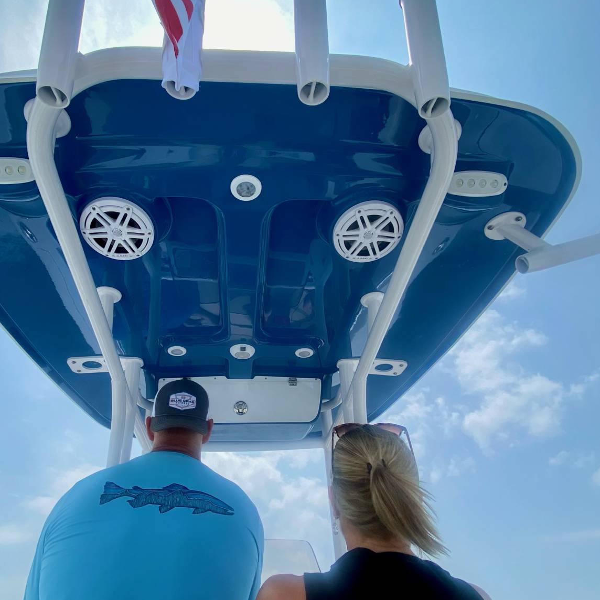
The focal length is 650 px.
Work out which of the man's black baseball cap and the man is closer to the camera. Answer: The man.
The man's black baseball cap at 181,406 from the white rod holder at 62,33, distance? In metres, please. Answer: 0.94 m.
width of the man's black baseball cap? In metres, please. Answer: 0.15 m.
